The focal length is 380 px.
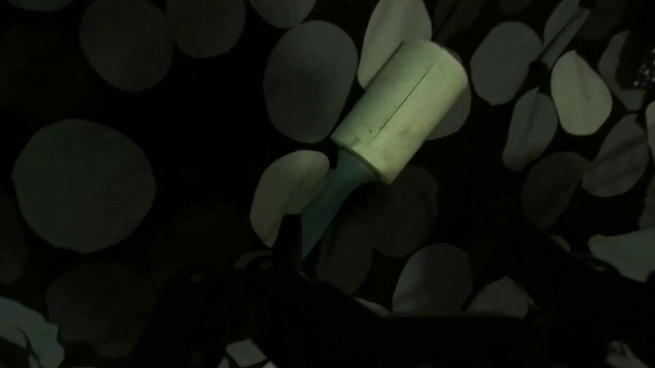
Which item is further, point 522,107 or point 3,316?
point 522,107

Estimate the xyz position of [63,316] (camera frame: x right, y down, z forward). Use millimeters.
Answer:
(-182, 90, 258)

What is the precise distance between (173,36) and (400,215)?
0.23m

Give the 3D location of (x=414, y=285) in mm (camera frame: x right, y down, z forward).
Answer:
(82, 96, 360)

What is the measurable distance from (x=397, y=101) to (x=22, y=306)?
292mm

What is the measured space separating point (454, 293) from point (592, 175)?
21.6 centimetres

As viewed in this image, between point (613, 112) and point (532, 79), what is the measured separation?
0.13m

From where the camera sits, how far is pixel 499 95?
359 mm

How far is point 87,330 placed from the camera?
0.871ft

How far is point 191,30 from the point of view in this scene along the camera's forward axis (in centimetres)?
24.3

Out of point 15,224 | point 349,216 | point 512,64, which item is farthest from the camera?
point 512,64

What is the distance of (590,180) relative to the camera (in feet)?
1.41

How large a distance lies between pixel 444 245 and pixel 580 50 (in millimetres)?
246

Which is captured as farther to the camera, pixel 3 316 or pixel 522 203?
pixel 522 203

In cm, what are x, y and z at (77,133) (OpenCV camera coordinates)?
(-15.6, -3.3, 23.3)

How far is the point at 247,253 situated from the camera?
0.968 ft

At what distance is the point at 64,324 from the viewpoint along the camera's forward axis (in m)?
0.26

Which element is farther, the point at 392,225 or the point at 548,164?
the point at 548,164

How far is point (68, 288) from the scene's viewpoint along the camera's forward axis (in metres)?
0.25

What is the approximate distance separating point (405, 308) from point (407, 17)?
262 millimetres

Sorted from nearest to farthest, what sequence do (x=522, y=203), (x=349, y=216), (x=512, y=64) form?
(x=349, y=216), (x=512, y=64), (x=522, y=203)

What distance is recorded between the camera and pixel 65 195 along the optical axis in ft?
0.79

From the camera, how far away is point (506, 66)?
1.171 ft
